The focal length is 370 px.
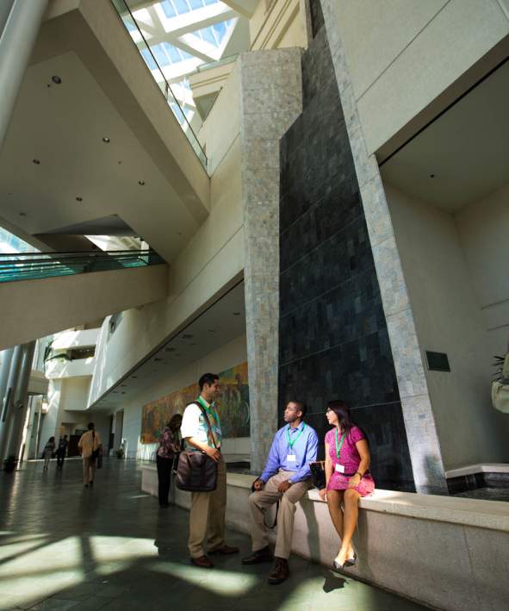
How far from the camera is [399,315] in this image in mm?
4305

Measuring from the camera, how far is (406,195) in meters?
5.46

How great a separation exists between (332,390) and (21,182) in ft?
34.3

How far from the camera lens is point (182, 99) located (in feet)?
70.6

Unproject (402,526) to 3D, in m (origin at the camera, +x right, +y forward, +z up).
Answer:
(1.03, 2.59, -1.54)

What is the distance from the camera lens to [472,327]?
5156 mm

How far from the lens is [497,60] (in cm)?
381

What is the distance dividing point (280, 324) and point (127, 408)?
2715cm

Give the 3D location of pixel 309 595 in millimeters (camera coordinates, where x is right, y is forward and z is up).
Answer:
(378, 2553, -1985)

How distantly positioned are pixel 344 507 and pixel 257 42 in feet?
43.3

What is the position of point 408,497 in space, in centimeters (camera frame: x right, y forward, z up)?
(119, 287, -148)

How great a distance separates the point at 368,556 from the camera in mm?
2789

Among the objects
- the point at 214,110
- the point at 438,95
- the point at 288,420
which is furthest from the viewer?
the point at 214,110

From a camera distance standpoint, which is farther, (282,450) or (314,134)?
(314,134)

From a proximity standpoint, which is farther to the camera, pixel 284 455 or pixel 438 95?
pixel 438 95

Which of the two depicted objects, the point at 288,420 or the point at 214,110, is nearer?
the point at 288,420

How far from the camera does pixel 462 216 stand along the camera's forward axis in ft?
19.2

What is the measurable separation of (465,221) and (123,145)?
25.1 feet

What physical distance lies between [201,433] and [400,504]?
172cm

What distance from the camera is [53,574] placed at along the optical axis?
304 centimetres

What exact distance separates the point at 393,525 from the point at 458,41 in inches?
189

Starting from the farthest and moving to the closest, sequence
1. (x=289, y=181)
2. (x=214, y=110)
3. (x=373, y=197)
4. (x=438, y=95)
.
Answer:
(x=214, y=110)
(x=289, y=181)
(x=373, y=197)
(x=438, y=95)

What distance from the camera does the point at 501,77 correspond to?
3930 millimetres
